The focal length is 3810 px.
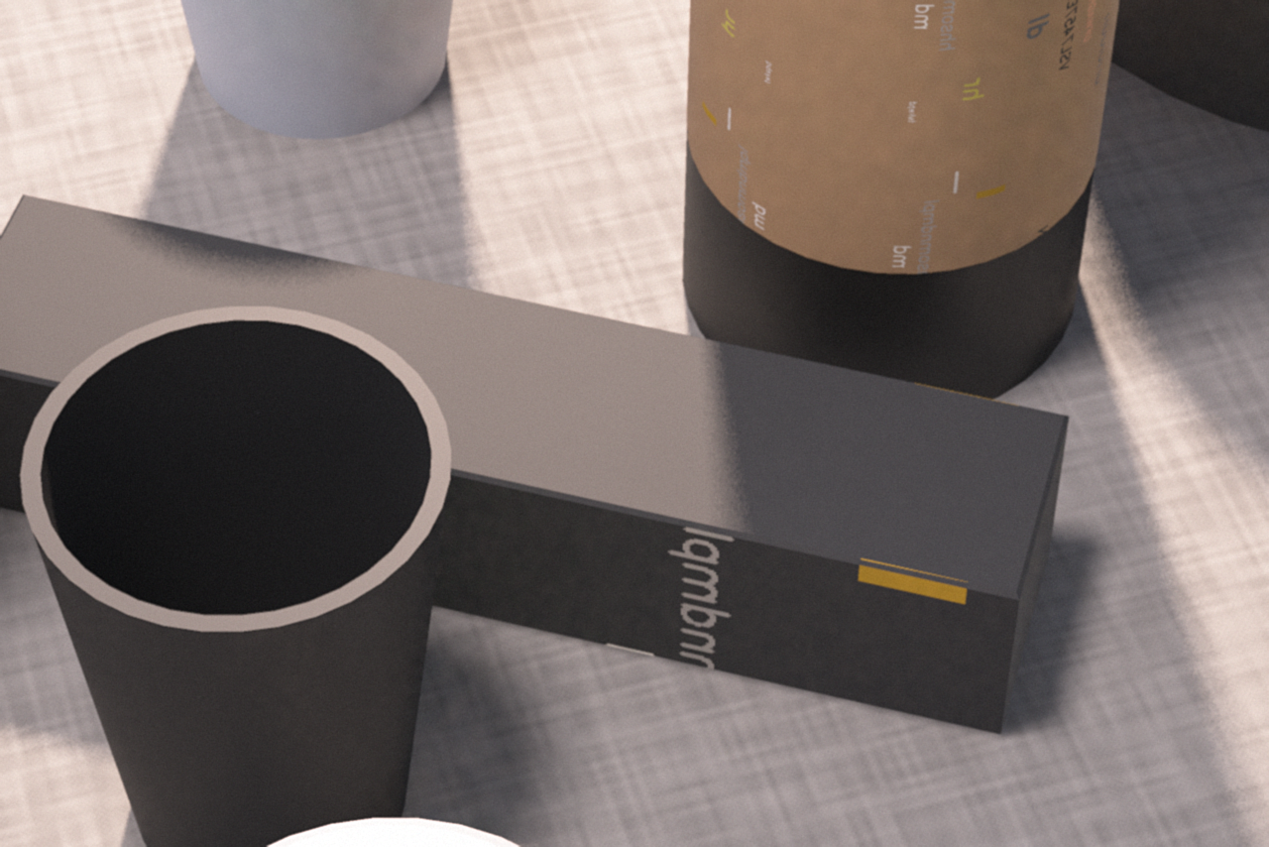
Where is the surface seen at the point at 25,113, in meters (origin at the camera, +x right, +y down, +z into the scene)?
(-0.121, -0.062, 0.760)

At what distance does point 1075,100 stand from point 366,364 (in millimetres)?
143

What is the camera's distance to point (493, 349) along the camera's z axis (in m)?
0.666

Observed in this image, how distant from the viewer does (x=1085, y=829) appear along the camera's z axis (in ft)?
2.125

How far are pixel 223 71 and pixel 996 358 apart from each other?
165 mm

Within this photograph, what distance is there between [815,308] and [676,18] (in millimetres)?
113

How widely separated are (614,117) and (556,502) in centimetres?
13.7

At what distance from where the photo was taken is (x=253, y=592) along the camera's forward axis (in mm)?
645

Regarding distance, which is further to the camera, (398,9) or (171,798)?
(398,9)

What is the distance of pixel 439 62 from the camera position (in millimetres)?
762

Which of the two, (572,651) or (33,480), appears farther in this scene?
(572,651)

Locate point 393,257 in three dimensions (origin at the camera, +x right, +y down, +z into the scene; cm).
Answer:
(-4.7, -3.2, 73.5)

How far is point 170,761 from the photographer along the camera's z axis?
0.600 meters

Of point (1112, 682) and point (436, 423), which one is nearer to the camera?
point (436, 423)

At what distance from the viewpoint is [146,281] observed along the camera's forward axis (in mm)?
676

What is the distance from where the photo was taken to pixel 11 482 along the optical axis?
684 mm

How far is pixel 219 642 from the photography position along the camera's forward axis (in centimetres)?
56.6

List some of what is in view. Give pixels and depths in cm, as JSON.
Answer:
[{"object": "cup", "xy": [240, 522], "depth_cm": 63.4}]
